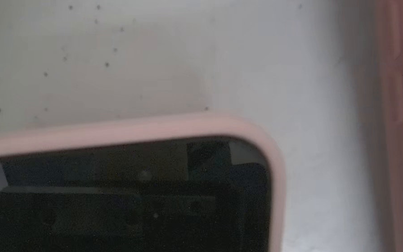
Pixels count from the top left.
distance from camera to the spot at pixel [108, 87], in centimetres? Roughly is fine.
8 centimetres
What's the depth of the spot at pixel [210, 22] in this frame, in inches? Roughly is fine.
3 inches
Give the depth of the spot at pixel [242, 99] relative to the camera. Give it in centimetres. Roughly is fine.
9 centimetres
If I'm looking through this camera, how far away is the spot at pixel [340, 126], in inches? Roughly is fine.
4 inches
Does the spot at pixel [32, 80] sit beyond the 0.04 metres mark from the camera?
yep
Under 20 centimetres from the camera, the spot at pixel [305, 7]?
yep
